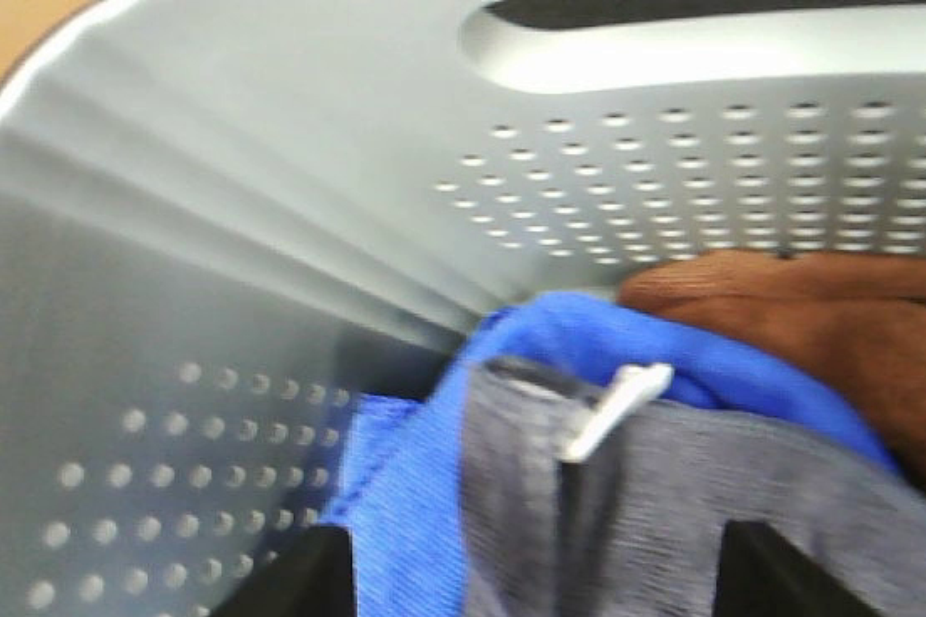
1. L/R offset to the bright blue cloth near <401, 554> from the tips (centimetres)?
left by 2.7 centimetres
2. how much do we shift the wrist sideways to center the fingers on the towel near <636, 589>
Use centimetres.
right by 2.1 centimetres
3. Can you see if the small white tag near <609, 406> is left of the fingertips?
nope
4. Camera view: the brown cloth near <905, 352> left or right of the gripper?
right
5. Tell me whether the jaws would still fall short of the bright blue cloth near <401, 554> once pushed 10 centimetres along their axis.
nope
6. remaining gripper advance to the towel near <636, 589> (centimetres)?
3.7 centimetres
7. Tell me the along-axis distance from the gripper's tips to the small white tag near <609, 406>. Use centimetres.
3.5 centimetres
